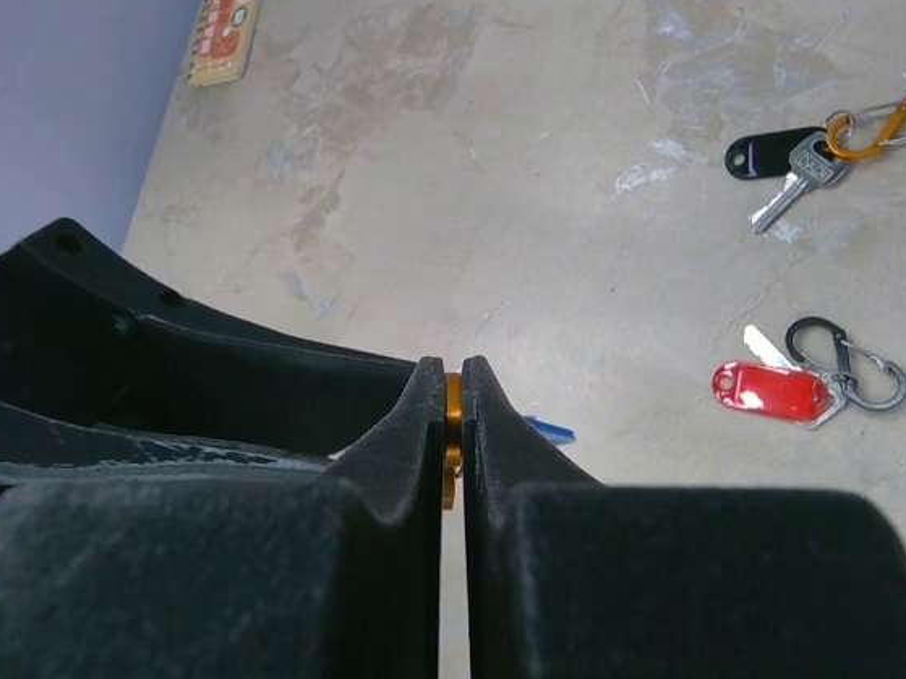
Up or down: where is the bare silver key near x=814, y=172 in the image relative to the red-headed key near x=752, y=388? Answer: Up.
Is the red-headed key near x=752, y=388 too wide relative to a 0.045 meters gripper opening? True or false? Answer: False.
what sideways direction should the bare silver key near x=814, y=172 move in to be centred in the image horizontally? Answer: Left.
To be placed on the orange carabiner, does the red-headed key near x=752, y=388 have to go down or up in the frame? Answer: Up.
